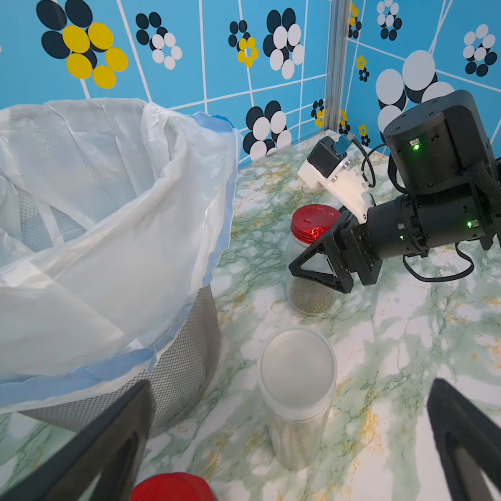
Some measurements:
Operator: Is the target, the red jar lid, left or right of where the fingers are?
Robot: Right, as far as I can tell.
Operator: What's the remaining forward stroke to the red jar lid, in cm? A rough figure will do.
Robot: I'd say 25 cm.
